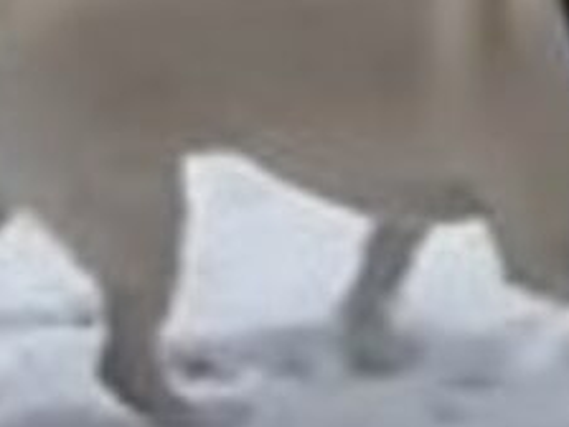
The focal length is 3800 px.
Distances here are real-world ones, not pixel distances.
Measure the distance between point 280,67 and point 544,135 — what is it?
30 cm

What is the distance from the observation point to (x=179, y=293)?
4.59 m

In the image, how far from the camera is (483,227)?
4.57 m

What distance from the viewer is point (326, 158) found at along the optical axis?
4207mm

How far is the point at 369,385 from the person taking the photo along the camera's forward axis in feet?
14.8

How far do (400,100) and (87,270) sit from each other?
1.37 ft

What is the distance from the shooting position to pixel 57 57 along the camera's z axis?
4117mm

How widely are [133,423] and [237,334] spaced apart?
0.23 m

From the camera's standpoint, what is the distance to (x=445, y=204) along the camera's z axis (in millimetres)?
4270

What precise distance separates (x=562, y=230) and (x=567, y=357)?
40cm

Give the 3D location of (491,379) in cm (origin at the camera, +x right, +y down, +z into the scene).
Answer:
(25, 20, 451)

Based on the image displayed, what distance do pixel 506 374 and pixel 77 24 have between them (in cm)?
75

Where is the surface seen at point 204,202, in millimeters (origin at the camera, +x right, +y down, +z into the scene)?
(-103, -15, 4911)

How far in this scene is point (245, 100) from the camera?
4.15 metres

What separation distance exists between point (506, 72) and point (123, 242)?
47 cm

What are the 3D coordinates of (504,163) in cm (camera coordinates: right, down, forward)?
(24, -5, 414)

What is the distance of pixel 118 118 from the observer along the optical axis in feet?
13.5

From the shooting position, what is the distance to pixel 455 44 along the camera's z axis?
13.6 feet
